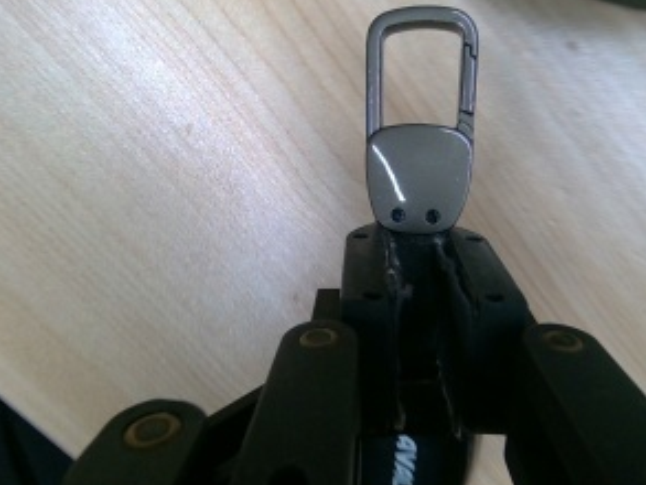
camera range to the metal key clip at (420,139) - 4 inches.
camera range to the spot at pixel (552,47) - 5 inches.
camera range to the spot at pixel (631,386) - 2 inches.
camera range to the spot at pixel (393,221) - 4 inches.
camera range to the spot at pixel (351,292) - 3 inches.
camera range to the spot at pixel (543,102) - 5 inches.
